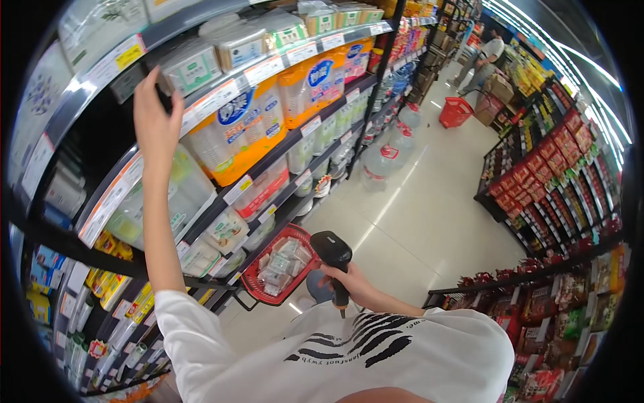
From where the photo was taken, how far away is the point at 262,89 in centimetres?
41.6

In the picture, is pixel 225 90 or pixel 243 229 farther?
pixel 243 229

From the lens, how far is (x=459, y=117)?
2.11 m

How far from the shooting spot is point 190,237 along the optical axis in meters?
0.48

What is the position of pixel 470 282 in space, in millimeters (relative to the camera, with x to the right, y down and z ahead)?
(938, 555, 978)

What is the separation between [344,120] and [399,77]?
2.455 feet

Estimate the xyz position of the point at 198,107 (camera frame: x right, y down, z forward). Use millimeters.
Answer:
(-221, -156, 290)

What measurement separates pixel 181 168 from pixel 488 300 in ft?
5.10

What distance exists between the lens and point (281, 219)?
1129 mm

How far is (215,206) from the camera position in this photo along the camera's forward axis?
1.707ft

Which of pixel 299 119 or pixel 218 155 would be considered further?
pixel 299 119

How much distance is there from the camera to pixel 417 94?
1.78 metres

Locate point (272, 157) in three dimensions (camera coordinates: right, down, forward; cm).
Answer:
(-16.1, -11.9, 61.9)

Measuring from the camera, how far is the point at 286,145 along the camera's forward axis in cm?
64.7

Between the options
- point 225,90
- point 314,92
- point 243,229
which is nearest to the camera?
point 225,90

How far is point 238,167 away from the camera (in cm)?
53.0

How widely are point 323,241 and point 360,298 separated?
141 mm

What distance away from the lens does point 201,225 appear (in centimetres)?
50.8

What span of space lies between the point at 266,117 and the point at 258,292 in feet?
3.02

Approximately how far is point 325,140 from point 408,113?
140.2 centimetres

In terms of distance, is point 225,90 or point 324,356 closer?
point 324,356

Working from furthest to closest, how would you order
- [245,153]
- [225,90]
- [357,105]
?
[357,105], [245,153], [225,90]

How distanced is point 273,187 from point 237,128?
1.227ft
